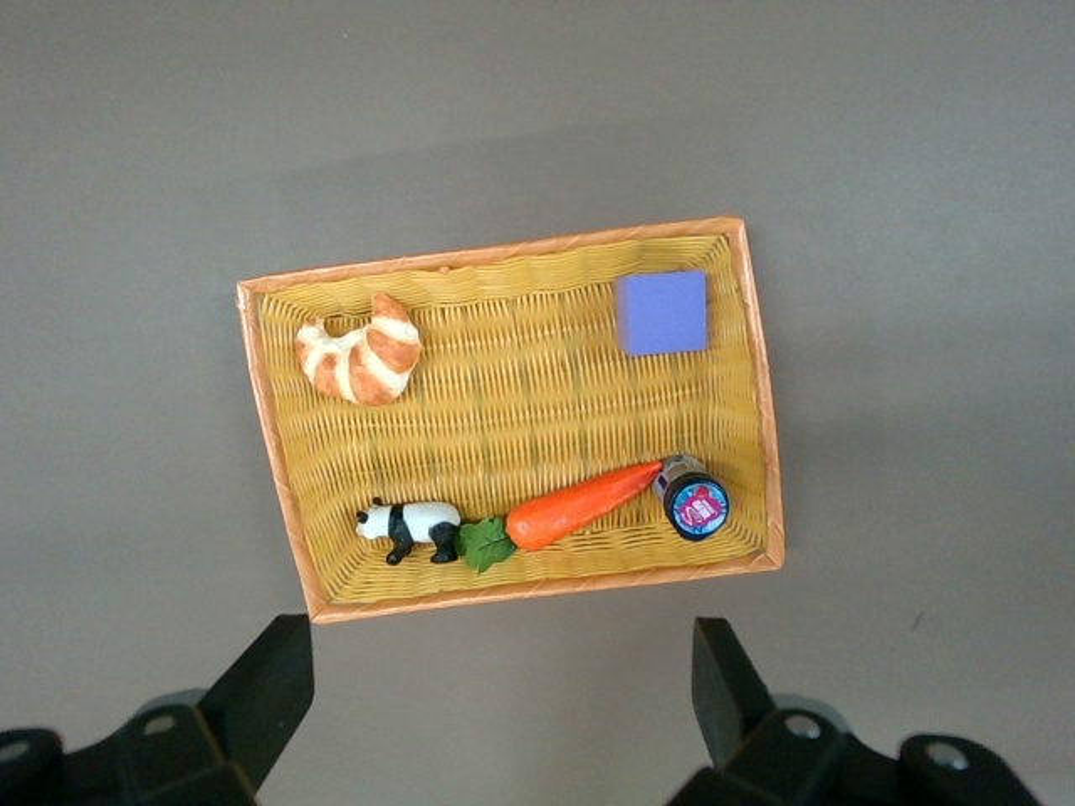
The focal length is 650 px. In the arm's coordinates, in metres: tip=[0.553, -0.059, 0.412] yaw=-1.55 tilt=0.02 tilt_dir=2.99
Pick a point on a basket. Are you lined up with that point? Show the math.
Basket: at (524, 402)
Where the gripper would land: (533, 432)
Gap right in the picture ≈ -0.007 m
Gap up in the picture ≈ 0.026 m
Picture right, in the arm's axes = (cos(yaw), sin(yaw)) = (cos(-1.55), sin(-1.55)) = (0.021, -1.000)
Picture up, in the arm's axes = (-sin(yaw), cos(yaw)) = (1.000, 0.021)
Move = gap right * picture right + gap up * picture up = -0.007 * (0.021, -1.000) + 0.026 * (1.000, 0.021) = (0.026, 0.008) m
Goal = tip + move = (0.553, -0.059) + (0.026, 0.008) = (0.579, -0.051) m
Distance to move = sqrt(0.026^2 + 0.008^2) = 0.027 m
Lined up (within 0.02 m)? 0.027 >= 0.02, so no
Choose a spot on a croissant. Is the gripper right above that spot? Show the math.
Croissant: at (363, 368)
Where the gripper would land: (533, 432)
Gap right in the picture ≈ -0.133 m
Gap up in the picture ≈ 0.060 m
Picture right, in the arm's axes = (cos(yaw), sin(yaw)) = (cos(-1.55), sin(-1.55)) = (0.021, -1.000)
Picture up, in the arm's axes = (-sin(yaw), cos(yaw)) = (1.000, 0.021)
Move = gap right * picture right + gap up * picture up = -0.133 * (0.021, -1.000) + 0.060 * (1.000, 0.021) = (0.057, 0.134) m
Goal = tip + move = (0.553, -0.059) + (0.057, 0.134) = (0.610, 0.075) m
Distance to move = sqrt(0.057^2 + 0.134^2) = 0.146 m
Lined up (within 0.02 m)? 0.146 >= 0.02, so no
